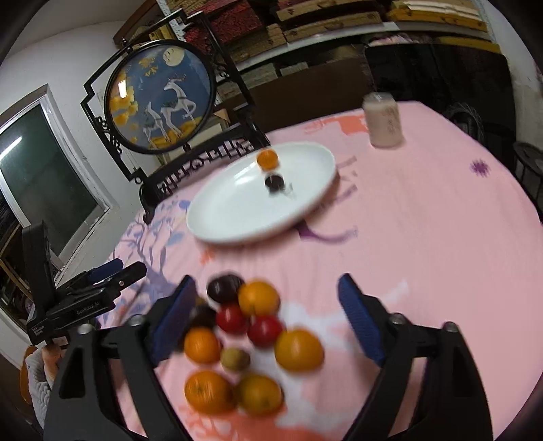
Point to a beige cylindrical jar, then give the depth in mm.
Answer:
(384, 120), 273 mm

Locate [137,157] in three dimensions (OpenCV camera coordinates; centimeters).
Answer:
(-96.3, -47.1, 125.8)

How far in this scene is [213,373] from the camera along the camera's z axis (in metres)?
0.129

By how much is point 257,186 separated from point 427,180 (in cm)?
27.7

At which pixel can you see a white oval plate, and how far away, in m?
(238, 214), 0.325 m

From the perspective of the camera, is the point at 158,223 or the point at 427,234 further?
the point at 158,223

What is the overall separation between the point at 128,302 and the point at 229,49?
1.218 m

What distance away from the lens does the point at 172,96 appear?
0.399 metres

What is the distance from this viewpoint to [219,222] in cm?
33.0

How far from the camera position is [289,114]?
1050 millimetres

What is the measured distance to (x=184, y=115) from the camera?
17.06 inches

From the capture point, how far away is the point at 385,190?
23.5 cm

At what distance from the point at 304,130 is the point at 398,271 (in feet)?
1.493

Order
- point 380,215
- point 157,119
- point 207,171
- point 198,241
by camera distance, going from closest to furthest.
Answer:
point 380,215
point 198,241
point 157,119
point 207,171

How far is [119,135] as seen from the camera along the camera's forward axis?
1.341ft

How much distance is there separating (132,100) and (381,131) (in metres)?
0.552

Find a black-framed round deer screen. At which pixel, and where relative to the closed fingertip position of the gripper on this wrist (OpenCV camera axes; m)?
(160, 98), offset (-0.265, -0.334, 0.263)

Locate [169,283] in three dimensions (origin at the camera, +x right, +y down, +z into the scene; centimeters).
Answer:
(-14.6, 9.1, 27.3)

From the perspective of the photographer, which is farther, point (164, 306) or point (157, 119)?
point (157, 119)

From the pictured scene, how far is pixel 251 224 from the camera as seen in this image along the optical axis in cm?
29.0
